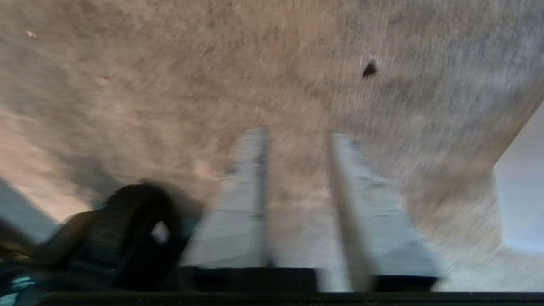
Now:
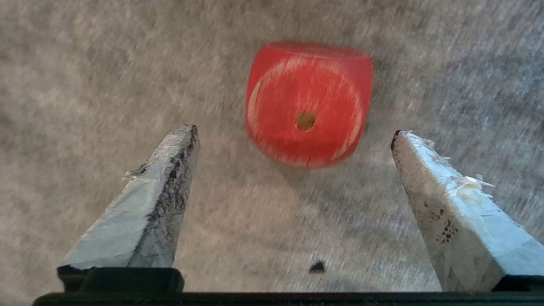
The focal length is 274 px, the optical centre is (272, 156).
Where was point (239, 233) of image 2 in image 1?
[293, 55]
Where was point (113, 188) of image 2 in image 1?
[182, 47]
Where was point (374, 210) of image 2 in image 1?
out of view
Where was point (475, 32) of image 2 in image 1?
out of view
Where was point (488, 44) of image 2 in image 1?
out of view
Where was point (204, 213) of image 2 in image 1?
[258, 44]
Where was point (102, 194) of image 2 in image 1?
[176, 55]
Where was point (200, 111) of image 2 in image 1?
out of view
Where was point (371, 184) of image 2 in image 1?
out of view
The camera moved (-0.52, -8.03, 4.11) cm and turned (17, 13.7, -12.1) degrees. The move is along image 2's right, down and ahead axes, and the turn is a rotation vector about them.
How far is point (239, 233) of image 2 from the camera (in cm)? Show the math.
Same point in image 1: (293, 55)
Lens distortion: small
Corrected for the turn = (293, 55) rotated by (-17, -13.7, 12.1) degrees = (239, 140)
Parallax in y = 140 - 233 = -93 px
Pixels from centre = 140 - 156 = -16 px
Depth = (focal length * move down - pixels from centre * move ahead) / parallax = (274 * (-8.03) - (-16) * 4.11) / (-93) = (-2200.22 - (-65.76)) / (-93) = -2134.46 / (-93) = 23.0 cm
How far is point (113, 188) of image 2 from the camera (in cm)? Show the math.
Same point in image 1: (182, 47)
Lens distortion: small
Corrected for the turn = (182, 47) rotated by (-17, -13.7, 12.1) degrees = (131, 104)
Parallax in y = 104 - 188 = -84 px
Pixels from centre = 104 - 156 = -52 px
Depth = (focal length * move down - pixels from centre * move ahead) / parallax = (274 * (-8.03) - (-52) * 4.11) / (-84) = (-2200.22 - (-213.72)) / (-84) = -1986.5 / (-84) = 23.6 cm
